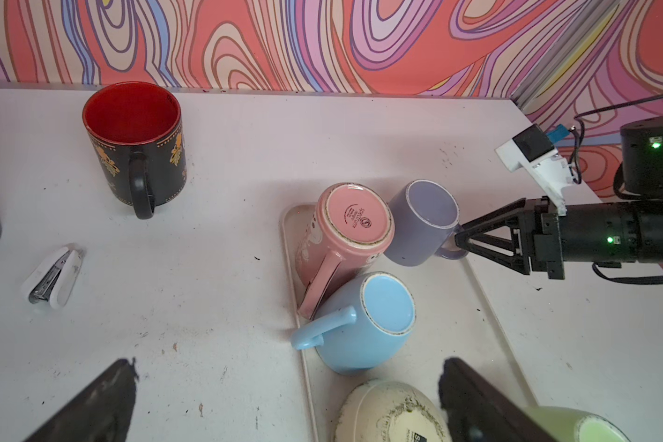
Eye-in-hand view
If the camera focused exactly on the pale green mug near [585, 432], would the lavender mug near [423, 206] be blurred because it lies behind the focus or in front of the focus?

Behind the focus

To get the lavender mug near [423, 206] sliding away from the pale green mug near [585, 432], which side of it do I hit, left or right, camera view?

Right

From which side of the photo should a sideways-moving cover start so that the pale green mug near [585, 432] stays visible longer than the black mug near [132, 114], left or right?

Left

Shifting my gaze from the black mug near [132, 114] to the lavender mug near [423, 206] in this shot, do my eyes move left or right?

Right

